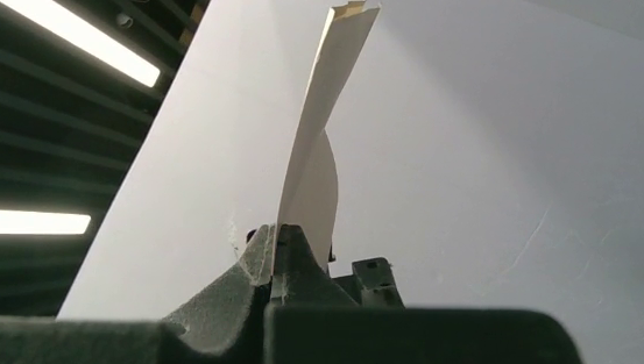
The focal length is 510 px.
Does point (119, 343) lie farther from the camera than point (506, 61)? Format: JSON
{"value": false}
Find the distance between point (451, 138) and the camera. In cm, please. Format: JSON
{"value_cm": 75.0}
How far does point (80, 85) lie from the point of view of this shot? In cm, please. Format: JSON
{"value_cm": 228.7}
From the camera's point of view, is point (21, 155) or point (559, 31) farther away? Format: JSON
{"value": "point (21, 155)"}
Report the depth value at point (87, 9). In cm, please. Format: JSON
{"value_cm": 214.5}
